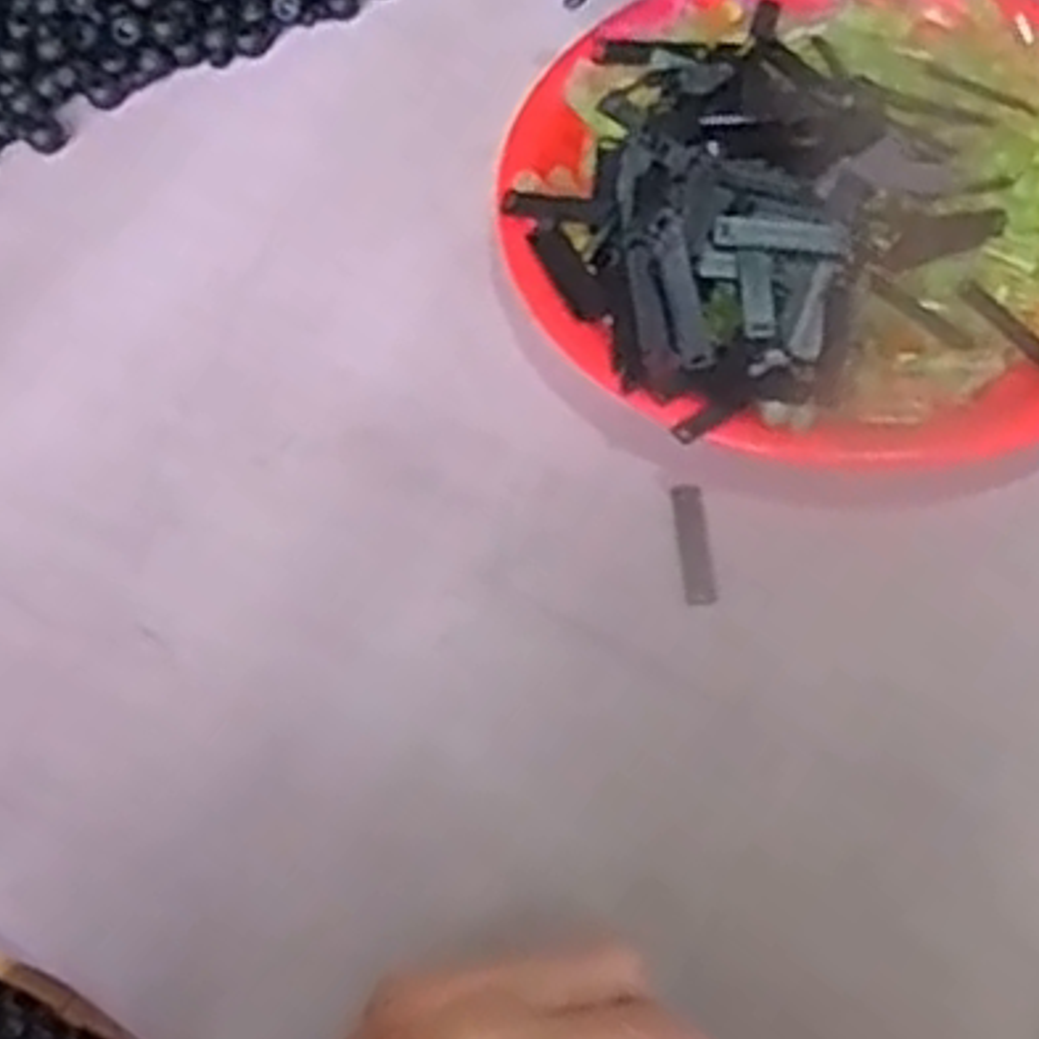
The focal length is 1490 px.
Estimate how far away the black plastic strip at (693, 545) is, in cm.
51.2
